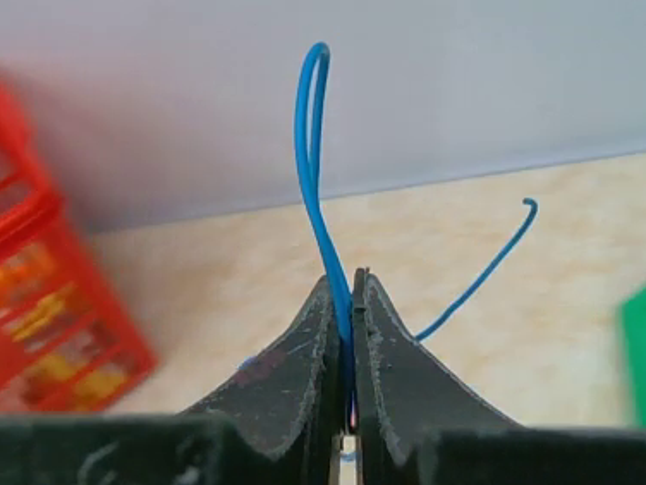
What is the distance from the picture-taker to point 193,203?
2.619 feet

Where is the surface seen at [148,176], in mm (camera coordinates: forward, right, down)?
(777, -197, -76)

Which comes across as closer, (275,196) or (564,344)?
(564,344)

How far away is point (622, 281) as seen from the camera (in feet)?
1.827

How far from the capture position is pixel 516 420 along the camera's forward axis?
51.3 cm

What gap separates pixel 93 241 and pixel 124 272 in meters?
0.086

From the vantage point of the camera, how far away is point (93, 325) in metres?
0.582

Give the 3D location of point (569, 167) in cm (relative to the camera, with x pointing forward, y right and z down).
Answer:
(65.6, 24.7, -7.5)

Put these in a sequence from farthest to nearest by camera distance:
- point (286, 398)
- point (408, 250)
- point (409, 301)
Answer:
point (408, 250) → point (409, 301) → point (286, 398)

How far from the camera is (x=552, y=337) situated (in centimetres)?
54.5

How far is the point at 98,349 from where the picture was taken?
1.974ft

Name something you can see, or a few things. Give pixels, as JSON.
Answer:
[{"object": "blue wire", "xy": [311, 131]}]

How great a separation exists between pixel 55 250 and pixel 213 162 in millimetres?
261

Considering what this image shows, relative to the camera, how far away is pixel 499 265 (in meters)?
0.609

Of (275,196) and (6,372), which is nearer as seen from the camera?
(6,372)

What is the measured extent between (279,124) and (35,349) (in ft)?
1.011

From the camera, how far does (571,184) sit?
64.1 centimetres

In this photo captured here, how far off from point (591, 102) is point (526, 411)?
300mm
